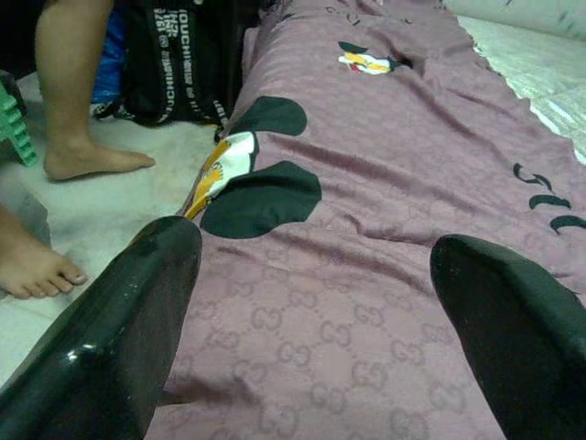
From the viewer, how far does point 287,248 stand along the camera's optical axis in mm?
237

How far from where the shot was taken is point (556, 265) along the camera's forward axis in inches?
10.67

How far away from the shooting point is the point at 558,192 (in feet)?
1.212

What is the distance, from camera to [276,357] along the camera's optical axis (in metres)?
0.164

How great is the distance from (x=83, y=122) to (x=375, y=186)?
76.8 centimetres

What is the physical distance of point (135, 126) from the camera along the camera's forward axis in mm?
1103

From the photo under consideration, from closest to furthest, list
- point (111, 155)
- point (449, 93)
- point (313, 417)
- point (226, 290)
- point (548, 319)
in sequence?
point (548, 319)
point (313, 417)
point (226, 290)
point (449, 93)
point (111, 155)

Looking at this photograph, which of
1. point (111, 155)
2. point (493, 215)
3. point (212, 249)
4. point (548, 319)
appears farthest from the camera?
point (111, 155)

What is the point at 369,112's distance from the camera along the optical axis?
17.78 inches

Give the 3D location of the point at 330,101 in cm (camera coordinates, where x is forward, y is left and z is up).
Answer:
(46.0, -4.4, 14.4)

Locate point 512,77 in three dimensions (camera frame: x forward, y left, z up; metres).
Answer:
(0.778, -0.455, 0.294)

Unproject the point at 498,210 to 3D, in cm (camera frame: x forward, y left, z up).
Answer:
(31.5, -17.3, 0.6)

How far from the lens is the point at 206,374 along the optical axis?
164 millimetres

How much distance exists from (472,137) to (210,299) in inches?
15.18

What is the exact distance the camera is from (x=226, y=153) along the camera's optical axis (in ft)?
1.215

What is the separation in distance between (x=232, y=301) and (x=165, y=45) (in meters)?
1.014

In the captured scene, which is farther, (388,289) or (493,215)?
(493,215)

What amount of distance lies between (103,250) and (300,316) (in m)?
0.714

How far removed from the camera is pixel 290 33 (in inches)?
26.94

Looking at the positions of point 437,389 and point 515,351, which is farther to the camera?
point 437,389

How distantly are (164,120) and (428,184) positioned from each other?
0.979 metres

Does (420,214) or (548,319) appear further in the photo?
(420,214)
